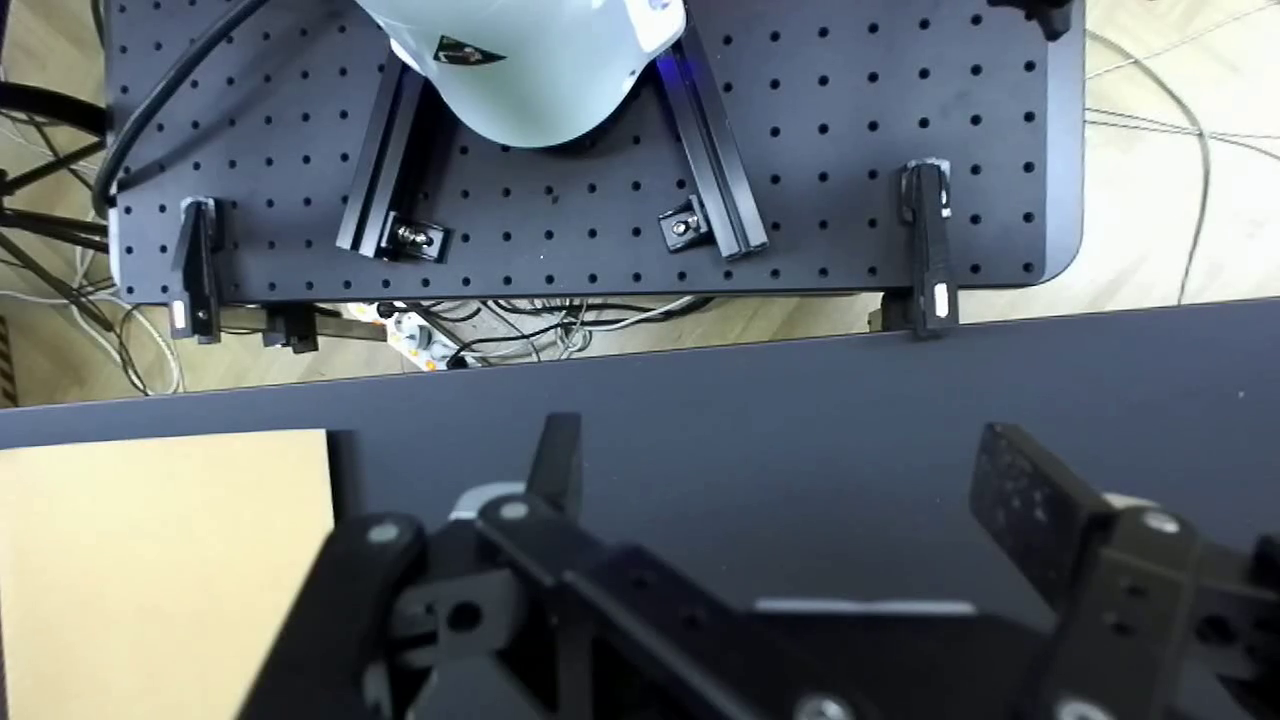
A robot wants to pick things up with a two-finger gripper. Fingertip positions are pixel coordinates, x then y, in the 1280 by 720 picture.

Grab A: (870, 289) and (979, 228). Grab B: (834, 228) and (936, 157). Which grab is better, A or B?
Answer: A

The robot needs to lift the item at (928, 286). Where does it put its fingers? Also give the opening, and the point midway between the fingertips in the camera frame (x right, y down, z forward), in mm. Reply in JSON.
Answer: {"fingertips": [[891, 253], [960, 247]], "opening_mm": 41, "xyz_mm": [173, -70, 453]}

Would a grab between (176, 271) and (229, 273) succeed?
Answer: Yes

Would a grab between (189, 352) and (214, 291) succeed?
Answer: No

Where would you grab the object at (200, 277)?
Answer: [[164, 292], [239, 286]]

